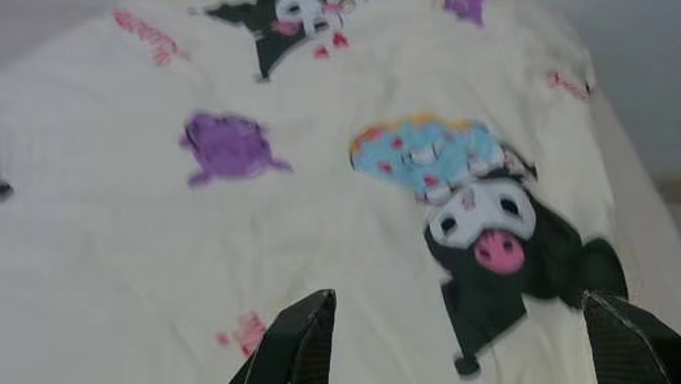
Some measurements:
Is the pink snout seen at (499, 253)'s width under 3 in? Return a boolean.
true
